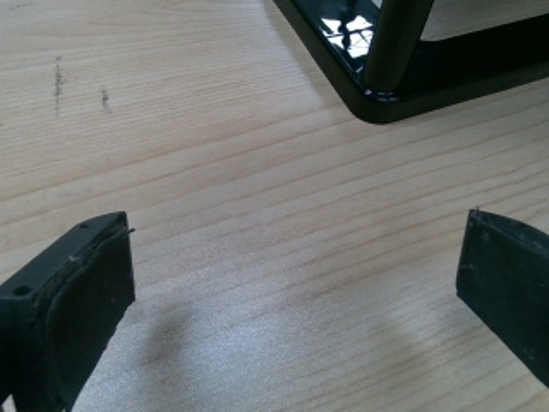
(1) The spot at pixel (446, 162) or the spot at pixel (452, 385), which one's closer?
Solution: The spot at pixel (452, 385).
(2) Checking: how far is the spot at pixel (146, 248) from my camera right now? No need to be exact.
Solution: 13 centimeters.
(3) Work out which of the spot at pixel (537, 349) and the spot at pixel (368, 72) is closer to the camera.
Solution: The spot at pixel (537, 349).
